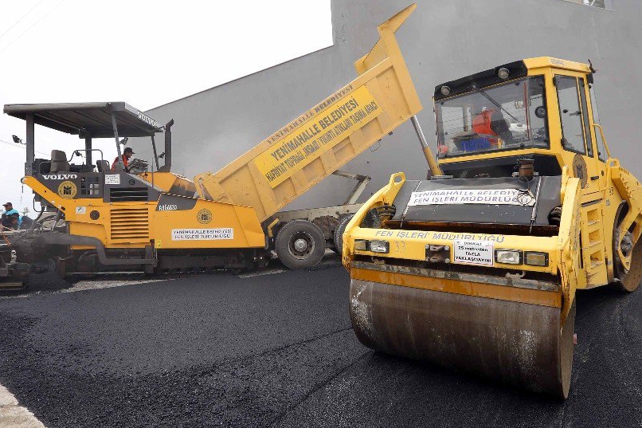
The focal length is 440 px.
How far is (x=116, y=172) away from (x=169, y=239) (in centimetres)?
115

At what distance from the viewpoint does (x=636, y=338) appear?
10.0 ft

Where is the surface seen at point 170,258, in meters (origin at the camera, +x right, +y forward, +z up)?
(-2.07, 6.02, -0.61)

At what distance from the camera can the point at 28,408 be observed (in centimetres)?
238

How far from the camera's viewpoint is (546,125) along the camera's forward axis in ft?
10.7

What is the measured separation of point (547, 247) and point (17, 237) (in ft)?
20.8

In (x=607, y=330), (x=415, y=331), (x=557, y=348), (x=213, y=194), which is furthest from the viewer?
(x=213, y=194)

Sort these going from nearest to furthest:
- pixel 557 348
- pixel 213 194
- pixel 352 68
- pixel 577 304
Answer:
pixel 557 348
pixel 577 304
pixel 213 194
pixel 352 68

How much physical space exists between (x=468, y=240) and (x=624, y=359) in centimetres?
137

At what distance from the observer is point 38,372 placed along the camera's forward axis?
2.87 m

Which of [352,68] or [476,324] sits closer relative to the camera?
[476,324]

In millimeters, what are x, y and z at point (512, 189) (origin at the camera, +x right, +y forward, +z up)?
(1099, 2559, 144)

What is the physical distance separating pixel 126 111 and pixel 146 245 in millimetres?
1839

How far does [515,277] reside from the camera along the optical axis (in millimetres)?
2151

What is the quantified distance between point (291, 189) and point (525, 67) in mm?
3768

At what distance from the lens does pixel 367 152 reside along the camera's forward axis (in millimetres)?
10142

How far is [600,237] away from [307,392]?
2.37 meters

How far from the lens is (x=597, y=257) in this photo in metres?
3.17

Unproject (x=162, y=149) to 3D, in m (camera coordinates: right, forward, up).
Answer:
(-3.81, 10.45, 1.55)

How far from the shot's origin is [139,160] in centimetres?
635

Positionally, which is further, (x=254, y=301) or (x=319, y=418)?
(x=254, y=301)

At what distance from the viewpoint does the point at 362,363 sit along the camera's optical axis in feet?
9.10

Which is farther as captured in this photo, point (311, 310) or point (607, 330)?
point (311, 310)
